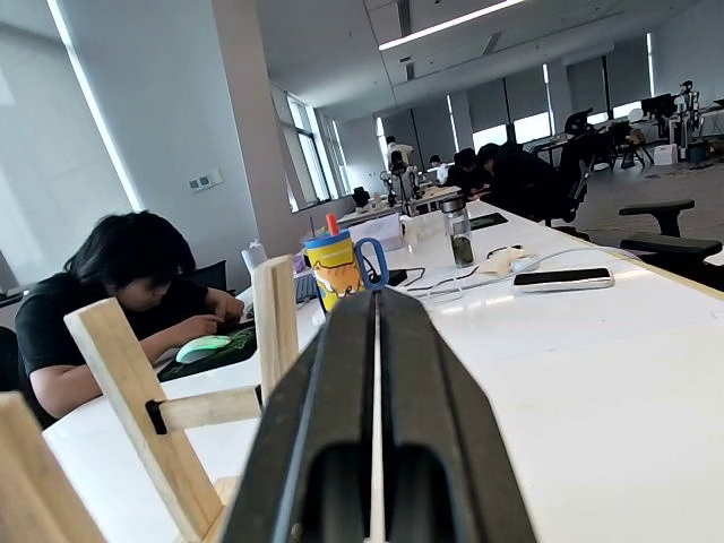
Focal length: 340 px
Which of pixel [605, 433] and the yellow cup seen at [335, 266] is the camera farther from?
The yellow cup seen at [335, 266] lies farther out.
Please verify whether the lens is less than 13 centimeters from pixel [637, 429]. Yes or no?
No
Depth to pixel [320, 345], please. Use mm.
It's about 71 millimeters away.
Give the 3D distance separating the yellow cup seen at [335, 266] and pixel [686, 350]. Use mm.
About 468 millimeters.
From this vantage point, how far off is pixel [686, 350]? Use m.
Roughly 0.374 meters.
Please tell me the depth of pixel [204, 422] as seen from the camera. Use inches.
Roughly 11.1 inches.
